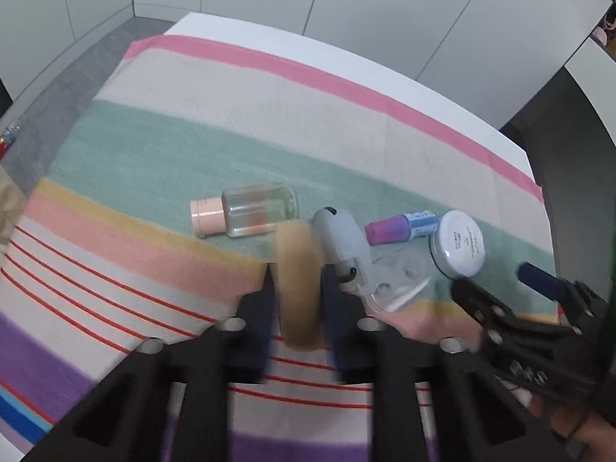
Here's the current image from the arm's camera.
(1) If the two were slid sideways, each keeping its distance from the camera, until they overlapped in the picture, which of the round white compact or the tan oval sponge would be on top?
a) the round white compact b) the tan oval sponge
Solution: b
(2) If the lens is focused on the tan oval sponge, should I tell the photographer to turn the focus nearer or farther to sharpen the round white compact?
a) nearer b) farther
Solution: b
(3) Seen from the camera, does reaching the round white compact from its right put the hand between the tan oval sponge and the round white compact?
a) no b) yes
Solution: a
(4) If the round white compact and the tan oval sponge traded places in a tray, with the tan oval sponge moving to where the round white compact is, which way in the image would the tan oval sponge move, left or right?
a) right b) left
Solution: a
